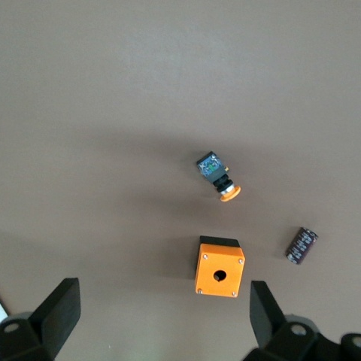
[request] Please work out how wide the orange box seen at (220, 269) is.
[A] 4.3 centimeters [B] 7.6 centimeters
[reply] [B] 7.6 centimeters
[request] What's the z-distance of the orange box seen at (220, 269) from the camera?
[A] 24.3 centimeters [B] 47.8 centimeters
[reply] [B] 47.8 centimeters
